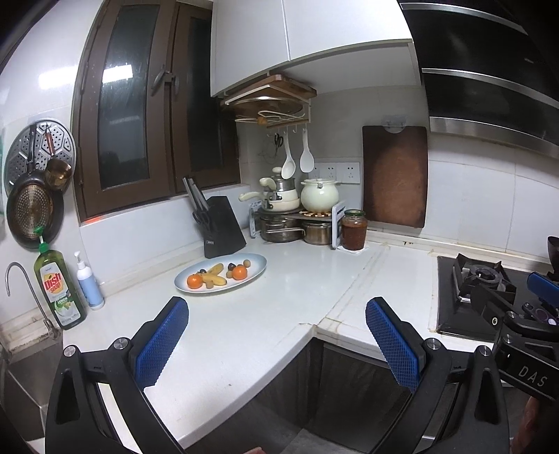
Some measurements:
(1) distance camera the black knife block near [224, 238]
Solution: 80.0 cm
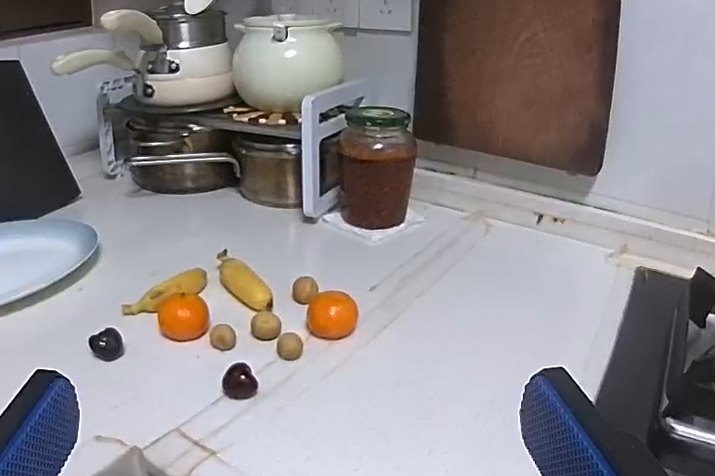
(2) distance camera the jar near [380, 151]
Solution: 69.2 cm
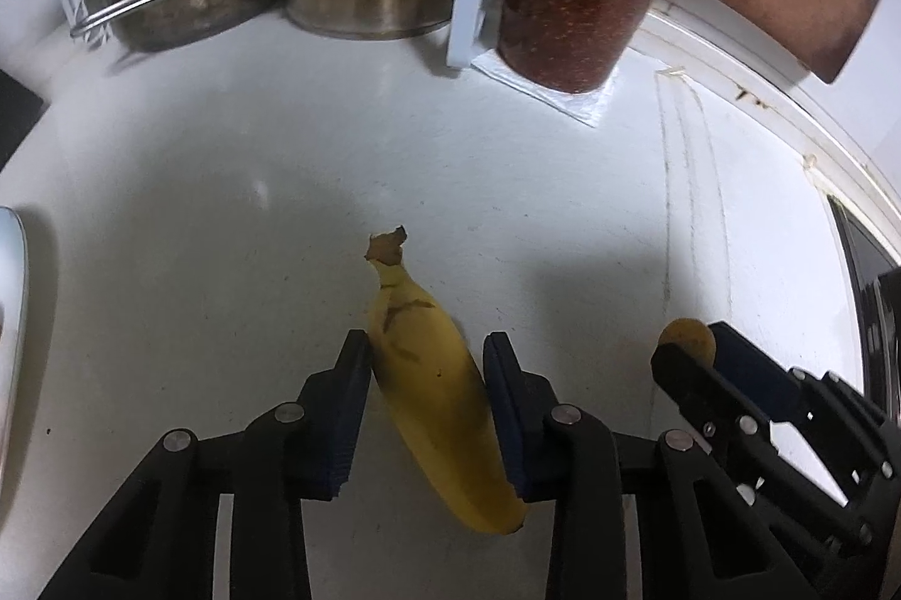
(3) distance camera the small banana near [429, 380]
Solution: 10.5 cm
